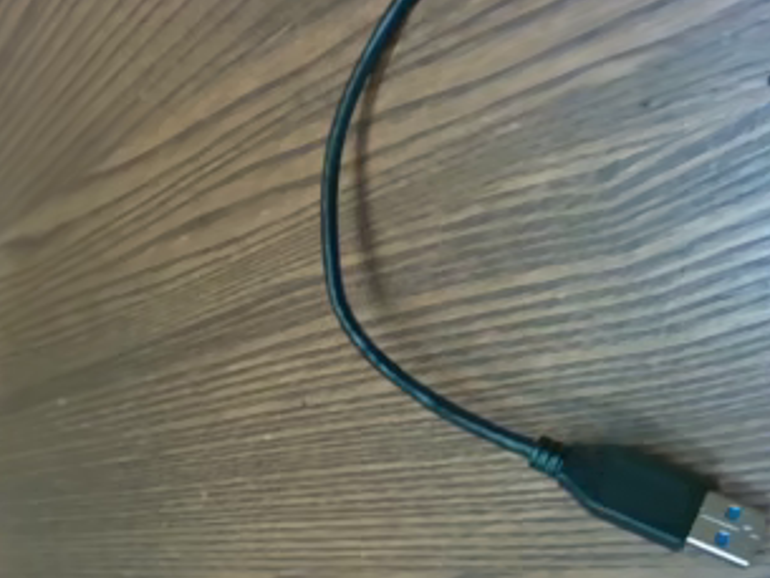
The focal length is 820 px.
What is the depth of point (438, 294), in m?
0.22
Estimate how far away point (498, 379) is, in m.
0.21
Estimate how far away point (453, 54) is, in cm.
20.5
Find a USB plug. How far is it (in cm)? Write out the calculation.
Position in the image: (647, 495)
Edge pixels: (637, 531), (667, 462)
Span in pixels = √((667 − 637)² + (531 − 462)²) = 75 px
Actual span ≈ 1.6 cm
Distance = focal length × actual span / span in pixels = 820 × 1.6 / 75 = 17.5 cm
